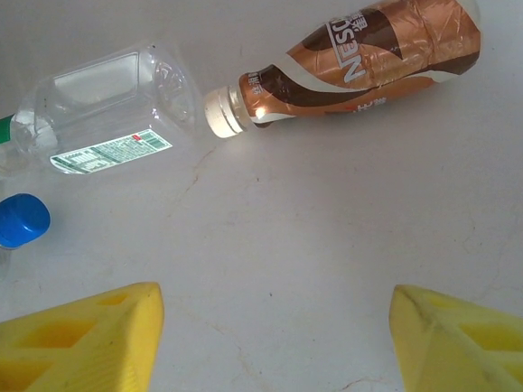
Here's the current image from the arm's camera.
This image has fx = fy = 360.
A curtain drawn across the picture starting from the left side would cover which first, the orange-brown bottle seen at (413,40) or the blue-capped bottle seen at (19,219)?
the blue-capped bottle
In the camera image, which way does the gripper travel when it goes straight from the orange-brown bottle seen at (413,40) over to the blue-capped bottle seen at (19,219): left or right?
left
Reading the photo row by row from the bottom, which of the orange-brown bottle seen at (413,40) or the blue-capped bottle seen at (19,219) would you reach first?
the blue-capped bottle
